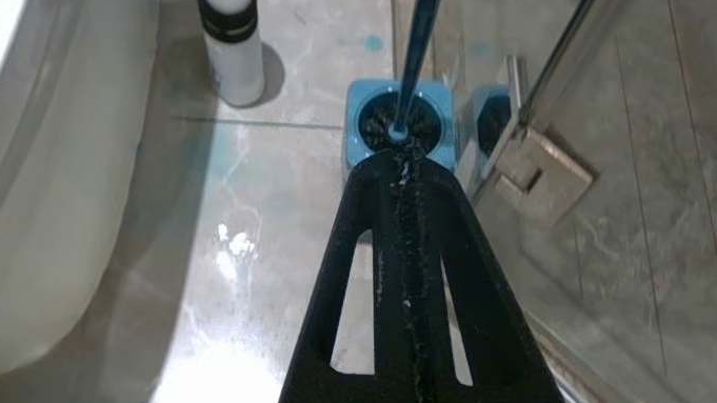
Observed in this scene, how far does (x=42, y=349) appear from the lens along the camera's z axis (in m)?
0.67

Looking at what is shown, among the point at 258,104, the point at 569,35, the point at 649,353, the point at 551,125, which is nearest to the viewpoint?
the point at 569,35

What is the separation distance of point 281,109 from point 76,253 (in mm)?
304

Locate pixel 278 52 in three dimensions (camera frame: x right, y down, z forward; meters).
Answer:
(-0.101, -0.192, 0.861)

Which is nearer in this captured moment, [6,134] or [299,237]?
[6,134]

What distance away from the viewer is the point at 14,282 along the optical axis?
550mm

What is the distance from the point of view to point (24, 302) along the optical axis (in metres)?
0.58

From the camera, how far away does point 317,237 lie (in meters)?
0.76

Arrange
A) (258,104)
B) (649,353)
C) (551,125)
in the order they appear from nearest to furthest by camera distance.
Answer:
(551,125)
(649,353)
(258,104)

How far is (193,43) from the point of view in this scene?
33.67 inches

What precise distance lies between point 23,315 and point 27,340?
0.05m

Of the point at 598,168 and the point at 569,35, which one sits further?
the point at 598,168

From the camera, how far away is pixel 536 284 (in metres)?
0.67

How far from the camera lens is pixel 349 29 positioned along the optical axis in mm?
884

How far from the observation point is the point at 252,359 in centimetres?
69.7

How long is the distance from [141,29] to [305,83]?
0.719 feet

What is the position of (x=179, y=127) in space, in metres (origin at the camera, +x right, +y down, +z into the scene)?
(-0.215, -0.089, 0.805)

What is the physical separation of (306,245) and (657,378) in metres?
0.38

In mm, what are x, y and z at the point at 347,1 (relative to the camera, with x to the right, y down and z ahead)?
(-13, -269, 904)

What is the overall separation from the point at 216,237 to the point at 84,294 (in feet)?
0.50

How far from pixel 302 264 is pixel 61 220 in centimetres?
25.5

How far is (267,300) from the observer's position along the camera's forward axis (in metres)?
0.72

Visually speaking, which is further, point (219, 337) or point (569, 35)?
point (219, 337)
